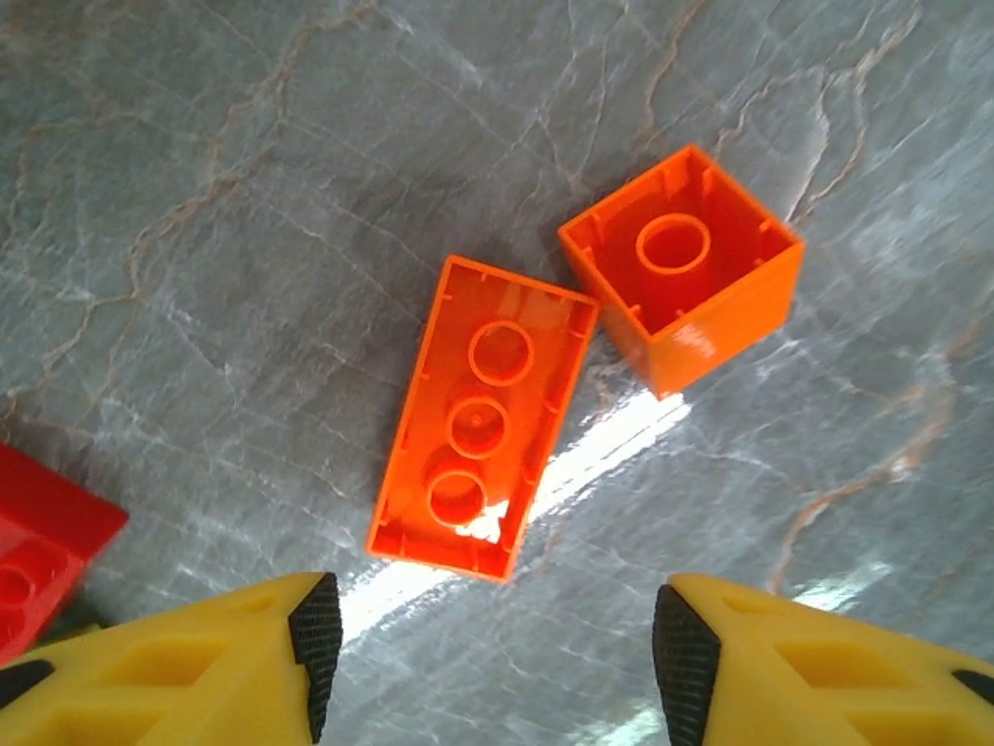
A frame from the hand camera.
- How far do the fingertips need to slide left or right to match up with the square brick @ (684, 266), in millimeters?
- 33 mm to the right, more or less.
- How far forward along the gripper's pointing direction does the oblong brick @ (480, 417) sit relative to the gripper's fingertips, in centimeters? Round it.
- 4 cm forward.
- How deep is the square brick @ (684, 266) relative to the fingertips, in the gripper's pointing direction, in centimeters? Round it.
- Close to 4 cm.
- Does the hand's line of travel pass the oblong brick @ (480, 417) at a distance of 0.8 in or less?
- Yes.
